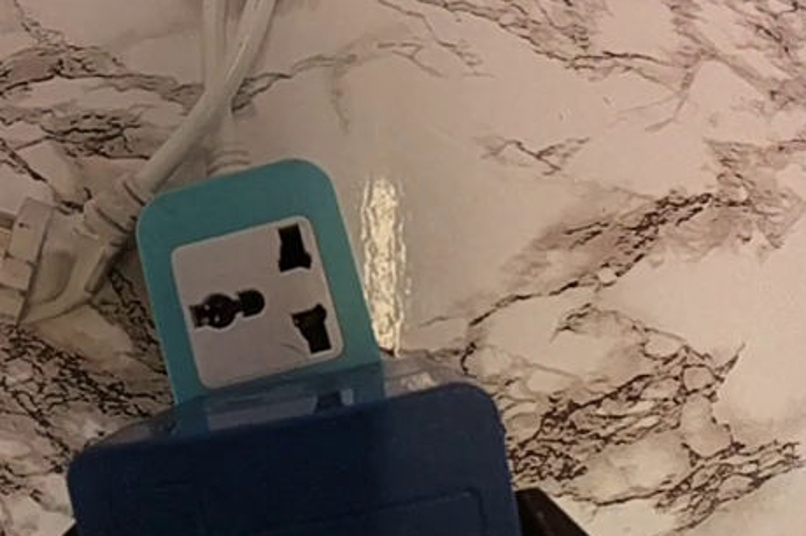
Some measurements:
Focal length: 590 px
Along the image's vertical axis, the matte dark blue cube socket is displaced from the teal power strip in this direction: down.
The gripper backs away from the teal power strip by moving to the right.
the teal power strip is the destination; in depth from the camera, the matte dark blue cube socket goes farther
